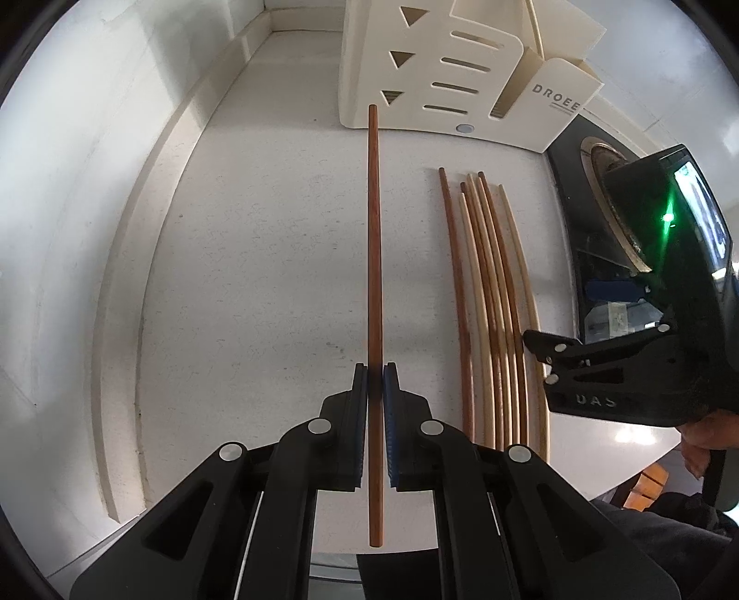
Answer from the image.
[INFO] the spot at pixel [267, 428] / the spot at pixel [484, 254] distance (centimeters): 18.3
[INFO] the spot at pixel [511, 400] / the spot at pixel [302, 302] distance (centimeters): 15.2
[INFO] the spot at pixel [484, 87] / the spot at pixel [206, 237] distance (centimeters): 22.8
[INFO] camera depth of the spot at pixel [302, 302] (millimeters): 167
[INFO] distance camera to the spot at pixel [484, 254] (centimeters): 18.9
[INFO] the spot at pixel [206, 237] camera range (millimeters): 167
